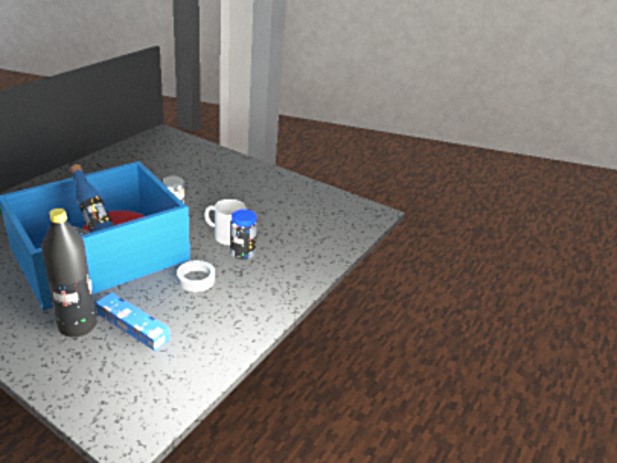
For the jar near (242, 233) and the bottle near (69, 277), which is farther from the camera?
the jar
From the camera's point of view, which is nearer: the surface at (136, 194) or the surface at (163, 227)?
the surface at (163, 227)
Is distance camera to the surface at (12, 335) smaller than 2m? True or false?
true
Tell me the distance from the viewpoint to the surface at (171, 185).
roughly 1.62m
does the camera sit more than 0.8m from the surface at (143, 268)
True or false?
true
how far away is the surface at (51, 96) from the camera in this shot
roughly 1.76m
